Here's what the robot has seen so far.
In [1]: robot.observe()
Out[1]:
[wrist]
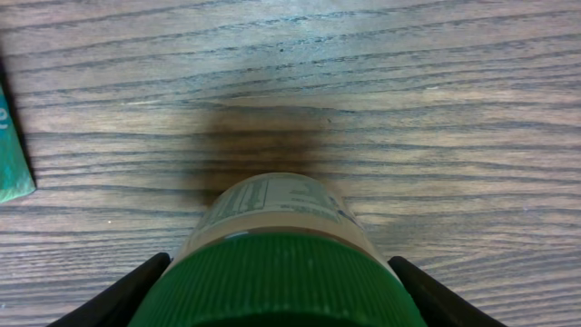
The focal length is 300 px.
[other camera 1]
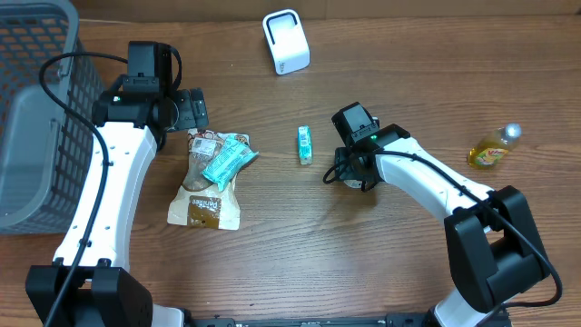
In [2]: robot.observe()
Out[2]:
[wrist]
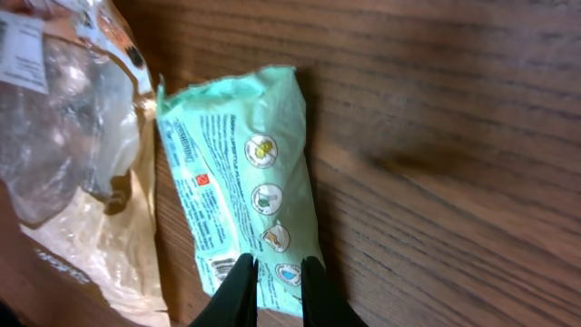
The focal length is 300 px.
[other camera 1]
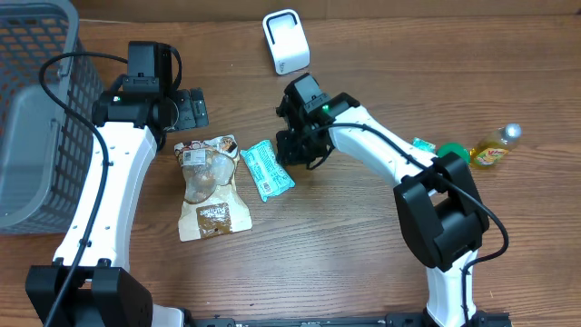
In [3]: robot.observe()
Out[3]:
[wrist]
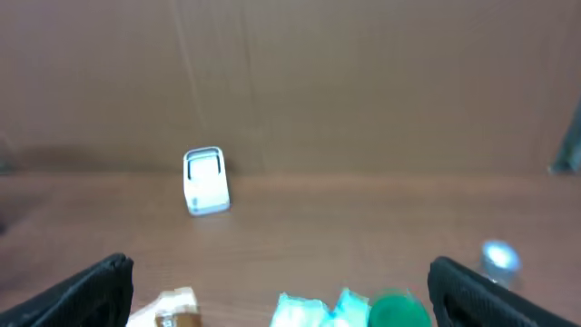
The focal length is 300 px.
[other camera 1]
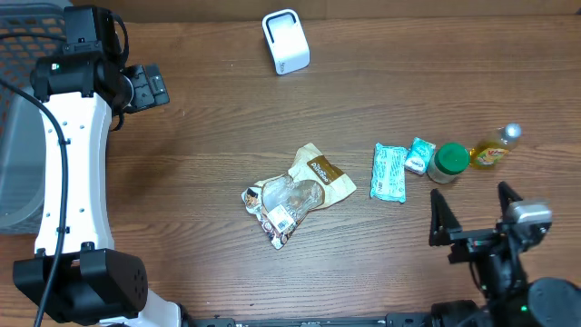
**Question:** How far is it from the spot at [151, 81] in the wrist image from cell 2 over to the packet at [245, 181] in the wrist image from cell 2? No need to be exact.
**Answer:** ~3 inches

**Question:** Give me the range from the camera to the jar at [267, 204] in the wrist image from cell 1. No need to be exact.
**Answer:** ~3 inches

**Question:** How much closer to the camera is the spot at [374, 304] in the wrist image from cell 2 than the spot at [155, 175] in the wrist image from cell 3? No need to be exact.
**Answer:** 26 inches

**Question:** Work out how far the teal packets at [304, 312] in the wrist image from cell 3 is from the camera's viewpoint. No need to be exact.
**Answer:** ~15 inches

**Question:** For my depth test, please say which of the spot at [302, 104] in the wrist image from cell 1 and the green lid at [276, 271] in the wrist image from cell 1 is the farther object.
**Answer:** the spot at [302, 104] in the wrist image from cell 1

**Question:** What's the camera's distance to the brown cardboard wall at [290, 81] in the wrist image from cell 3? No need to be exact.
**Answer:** ~25 inches

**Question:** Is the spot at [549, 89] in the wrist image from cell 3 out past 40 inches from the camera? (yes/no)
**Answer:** no

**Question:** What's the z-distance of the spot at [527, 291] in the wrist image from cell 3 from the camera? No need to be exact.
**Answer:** ~16 inches

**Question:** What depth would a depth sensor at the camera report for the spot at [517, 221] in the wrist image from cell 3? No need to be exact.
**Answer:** ~21 inches

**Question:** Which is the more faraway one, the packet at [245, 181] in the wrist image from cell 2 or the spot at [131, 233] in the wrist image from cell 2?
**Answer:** the spot at [131, 233] in the wrist image from cell 2

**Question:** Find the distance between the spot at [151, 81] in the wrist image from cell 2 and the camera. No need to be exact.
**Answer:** ~6 inches

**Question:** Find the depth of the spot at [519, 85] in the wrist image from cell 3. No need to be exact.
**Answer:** ~23 inches

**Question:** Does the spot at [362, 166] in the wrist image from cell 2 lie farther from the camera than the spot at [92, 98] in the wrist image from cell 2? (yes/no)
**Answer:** no

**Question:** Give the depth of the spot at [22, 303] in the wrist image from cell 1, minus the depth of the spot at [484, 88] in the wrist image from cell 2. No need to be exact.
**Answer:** 1 inch

